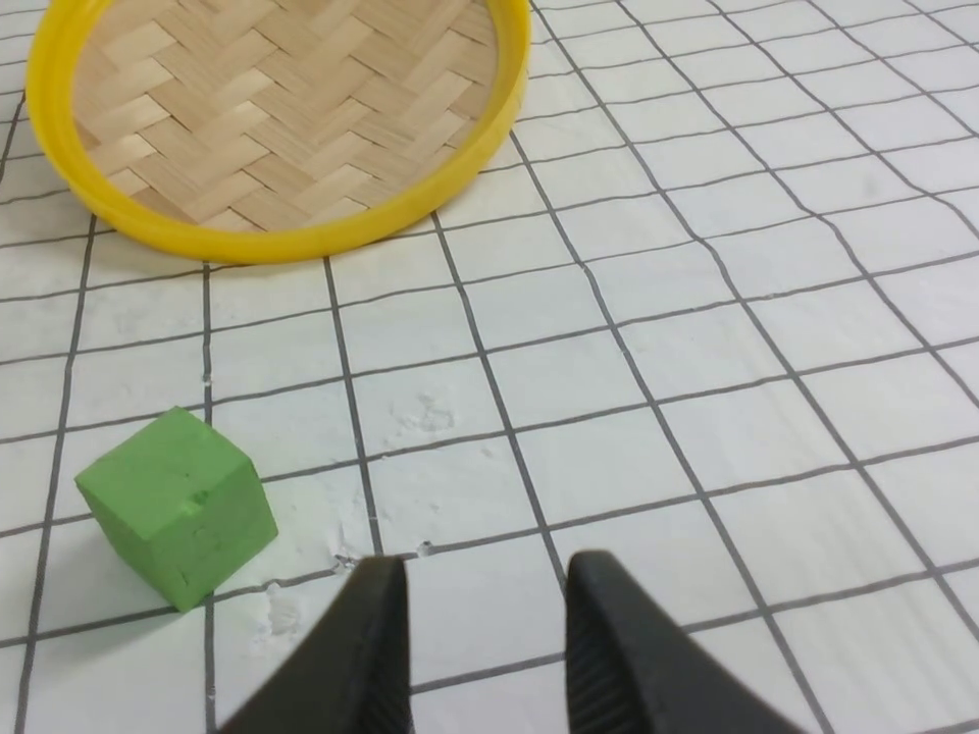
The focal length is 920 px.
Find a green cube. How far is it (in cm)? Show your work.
Pixel: (176, 506)
Opposite edges: (130, 437), (235, 572)
Size in the image = √((235 − 130)² + (572 − 437)²) = 171 px
Actual size ≈ 4.5 cm
Depth = focal length × actual size / size in the image = 920 × 4.5 / 171 = 24.2 cm
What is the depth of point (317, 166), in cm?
39.2
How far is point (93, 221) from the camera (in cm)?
39.3
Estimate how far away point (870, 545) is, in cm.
24.6
